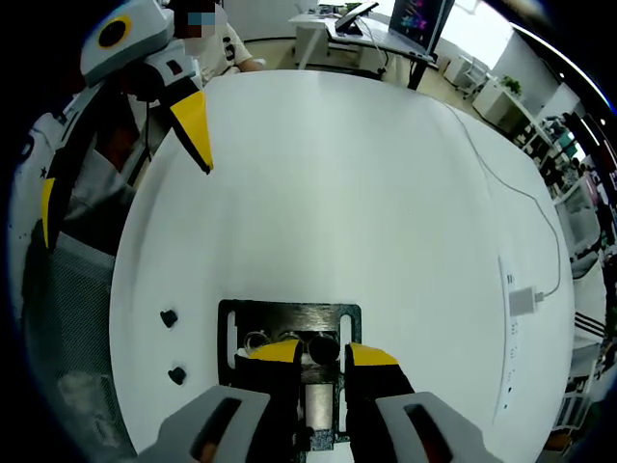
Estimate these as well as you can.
For this image, determine the depth of the dark rubber stopper near (323, 348).
(1) 6.6 cm
(2) 11.8 cm
(3) 3.7 cm
Answer: 2
For this image, determine the depth of point (426, 116).
(1) 108.3 cm
(2) 18.7 cm
(3) 33.6 cm
(4) 60.3 cm
Answer: 3
For this image, determine the depth of point (234, 108).
(1) 6.1 cm
(2) 13.1 cm
(3) 28.4 cm
(4) 2.8 cm
Answer: 3
For this image, determine the depth of point (279, 184).
(1) 23.3 cm
(2) 11.9 cm
(3) 3.1 cm
(4) 6.0 cm
Answer: 1
